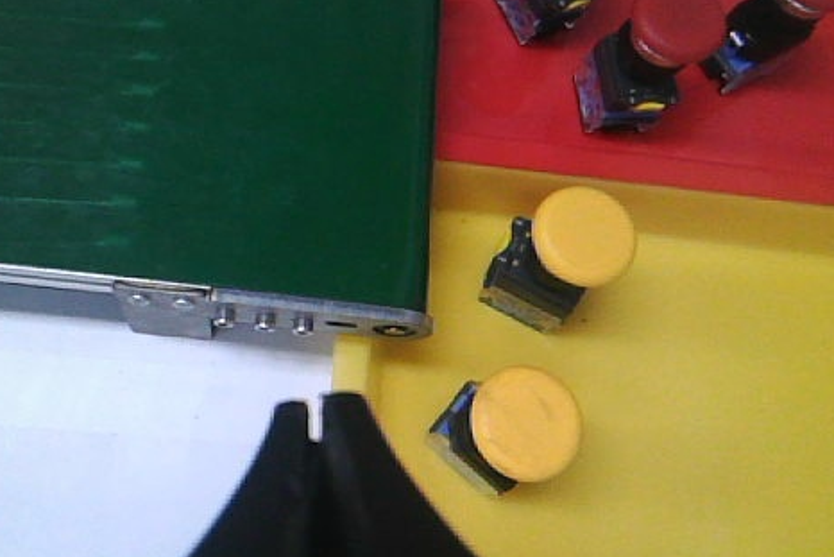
Suppose a robot drags the yellow button located at (582, 230) a little to the right. Relative to the image, is that toward the centre or away from the centre?
Away from the centre
To grab the yellow button located at (582, 230), should the gripper head right or left in the camera's view?
Right
Which half of the picture (left or right) would you mask so that the part of the small green board located at (42, 95) stays visible?
Right
